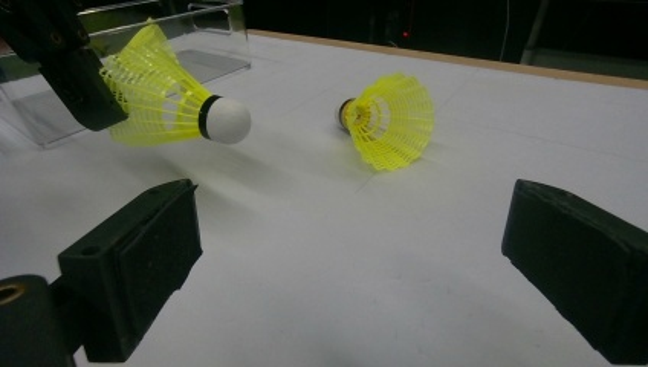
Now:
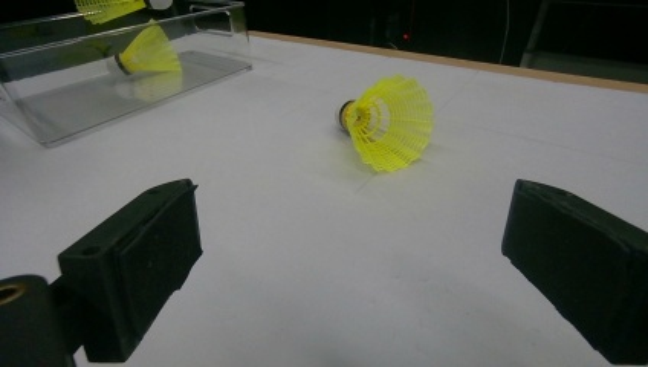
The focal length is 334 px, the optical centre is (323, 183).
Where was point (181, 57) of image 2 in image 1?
[179, 56]
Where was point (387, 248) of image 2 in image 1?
[388, 248]
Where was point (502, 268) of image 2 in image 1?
[503, 268]
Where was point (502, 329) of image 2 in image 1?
[505, 329]
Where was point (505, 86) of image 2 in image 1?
[505, 83]
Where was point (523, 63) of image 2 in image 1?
[523, 60]
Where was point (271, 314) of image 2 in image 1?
[271, 315]
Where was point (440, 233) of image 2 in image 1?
[442, 232]
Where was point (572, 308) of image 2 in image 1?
on the gripper
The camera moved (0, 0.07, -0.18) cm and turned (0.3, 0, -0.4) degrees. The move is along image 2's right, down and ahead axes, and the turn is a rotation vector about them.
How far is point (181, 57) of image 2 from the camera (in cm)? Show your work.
Match in image 1: (179, 56)
Lens distortion: small
With the camera's turn undone = (179, 56) rotated by (-0.3, 0, 0.4) degrees = (180, 57)
Shift in x = 180 - 181 = -1 px, too small to triangulate
Estimated depth ~ 35.3 cm
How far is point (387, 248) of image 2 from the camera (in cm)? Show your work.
Match in image 1: (388, 248)
Lens distortion: small
With the camera's turn undone = (388, 248) rotated by (-0.3, 0, 0.4) degrees = (388, 250)
Shift in y = 250 - 248 = 2 px, too small to triangulate
Estimated depth ~ 18.1 cm
